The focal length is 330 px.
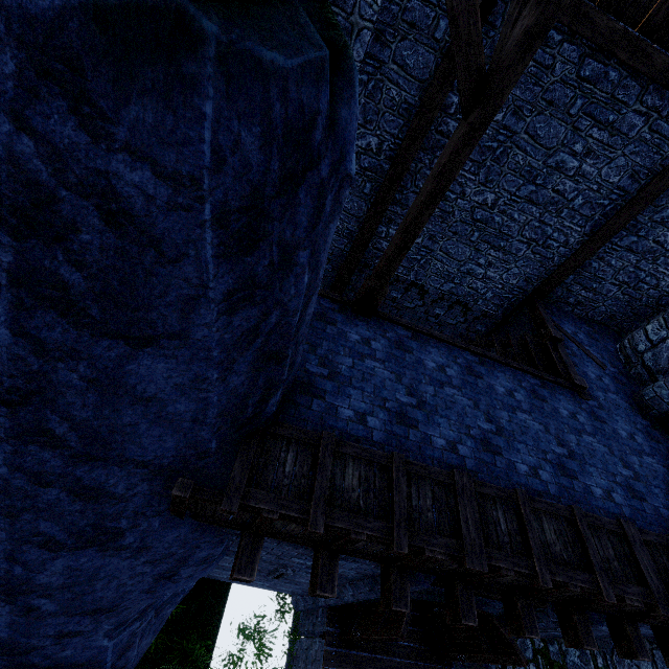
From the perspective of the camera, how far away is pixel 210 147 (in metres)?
2.19

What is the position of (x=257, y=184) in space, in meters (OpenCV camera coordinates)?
(-0.59, -1.15, 2.55)

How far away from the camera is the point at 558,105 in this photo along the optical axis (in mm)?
6438

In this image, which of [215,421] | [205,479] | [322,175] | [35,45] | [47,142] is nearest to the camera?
[35,45]

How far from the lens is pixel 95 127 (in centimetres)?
192

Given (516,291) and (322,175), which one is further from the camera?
(516,291)

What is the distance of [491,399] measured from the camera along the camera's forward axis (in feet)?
19.7

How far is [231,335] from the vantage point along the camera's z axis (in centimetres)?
304

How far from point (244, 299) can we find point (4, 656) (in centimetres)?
544

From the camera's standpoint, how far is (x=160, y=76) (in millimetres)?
1912

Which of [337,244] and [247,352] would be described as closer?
[247,352]

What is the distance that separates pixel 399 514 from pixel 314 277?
294 cm

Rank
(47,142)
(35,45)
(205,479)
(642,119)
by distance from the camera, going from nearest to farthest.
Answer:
(35,45)
(47,142)
(205,479)
(642,119)

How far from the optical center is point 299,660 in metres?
7.23

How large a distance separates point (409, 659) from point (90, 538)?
742cm

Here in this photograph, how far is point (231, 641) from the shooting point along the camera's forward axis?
7.02 meters

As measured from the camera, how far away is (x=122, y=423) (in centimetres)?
300

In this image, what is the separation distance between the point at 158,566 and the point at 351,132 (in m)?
5.56

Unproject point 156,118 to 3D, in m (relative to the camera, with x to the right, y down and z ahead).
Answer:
(-1.06, -1.29, 2.00)

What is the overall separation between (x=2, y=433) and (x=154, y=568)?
8.93 ft

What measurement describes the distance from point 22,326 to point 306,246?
88.5 inches

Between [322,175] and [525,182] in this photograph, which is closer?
[322,175]

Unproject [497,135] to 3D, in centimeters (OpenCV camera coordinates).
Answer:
(336, -411, 691)
